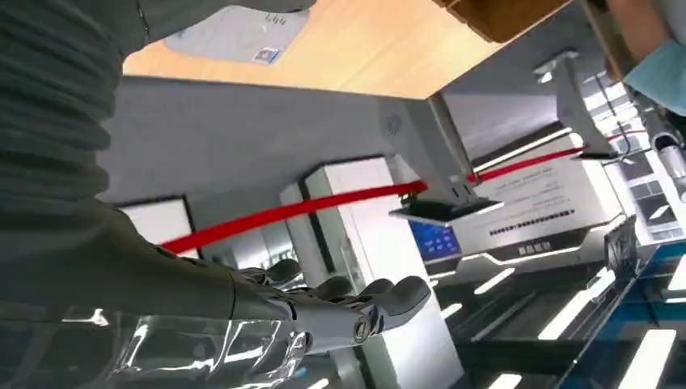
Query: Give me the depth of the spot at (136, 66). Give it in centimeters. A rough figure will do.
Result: 34
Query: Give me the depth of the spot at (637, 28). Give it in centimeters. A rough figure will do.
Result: 74
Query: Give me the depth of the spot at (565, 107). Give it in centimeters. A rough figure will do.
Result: 236
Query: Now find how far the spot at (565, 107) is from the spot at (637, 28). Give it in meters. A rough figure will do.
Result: 1.87
